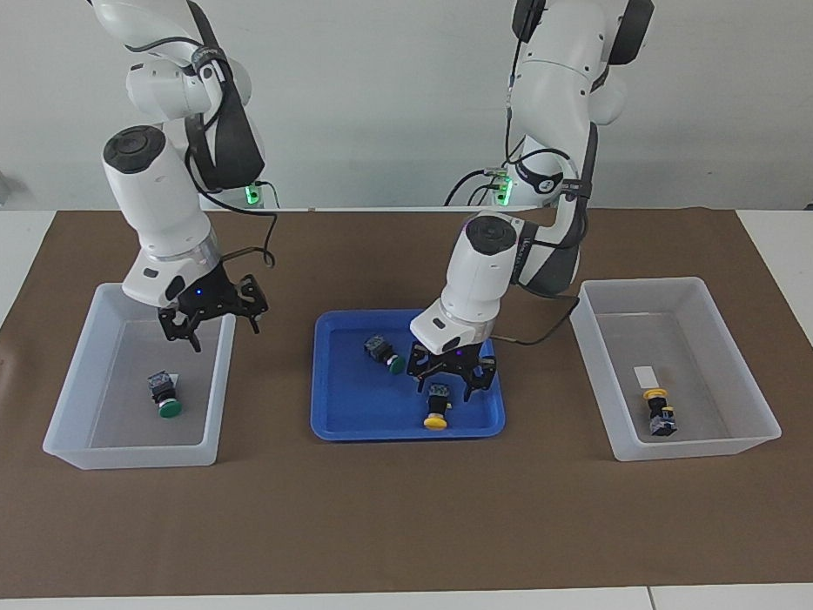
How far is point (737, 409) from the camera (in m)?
0.93
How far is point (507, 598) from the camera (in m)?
0.78
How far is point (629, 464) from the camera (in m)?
0.90
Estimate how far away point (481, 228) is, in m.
0.71
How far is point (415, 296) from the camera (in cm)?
110.3
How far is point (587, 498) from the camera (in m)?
0.86
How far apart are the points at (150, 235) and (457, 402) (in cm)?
57.7
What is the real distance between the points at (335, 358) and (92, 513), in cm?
46.2
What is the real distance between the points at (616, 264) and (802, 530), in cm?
57.0
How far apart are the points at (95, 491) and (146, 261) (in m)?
0.43
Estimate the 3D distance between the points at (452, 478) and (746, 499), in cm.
48.2
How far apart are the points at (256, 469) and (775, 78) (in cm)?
196.1
